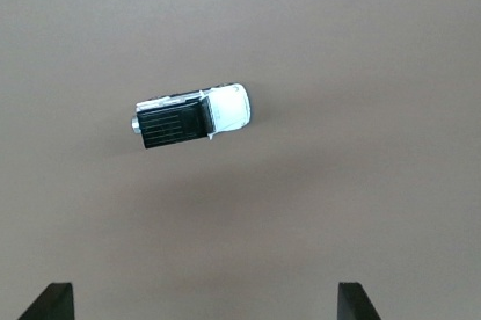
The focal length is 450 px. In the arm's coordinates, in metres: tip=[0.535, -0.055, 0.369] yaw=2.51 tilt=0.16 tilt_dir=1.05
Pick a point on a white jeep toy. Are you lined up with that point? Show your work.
White jeep toy: pixel (192, 115)
Where the gripper would land: (220, 106)
Gap right in the image ≈ -0.028 m
Gap up in the image ≈ -0.004 m
Image right, in the arm's axes = (cos(yaw), sin(yaw)) = (cos(2.51), sin(2.51)) = (-0.807, 0.590)
Image up, in the arm's axes = (-sin(yaw), cos(yaw)) = (-0.590, -0.807)
Move = gap right × image right + gap up × image up = -0.028 × (-0.807, 0.590) + (-0.004) × (-0.590, -0.807) = (0.025, -0.013) m
Goal = tip + move = (0.535, -0.055) + (0.025, -0.013) = (0.560, -0.068) m
Distance to move = √(0.025² + (-0.013)²) = 0.028 m
Lined up (within 0.02 m)? 0.028 ≥ 0.02, so no
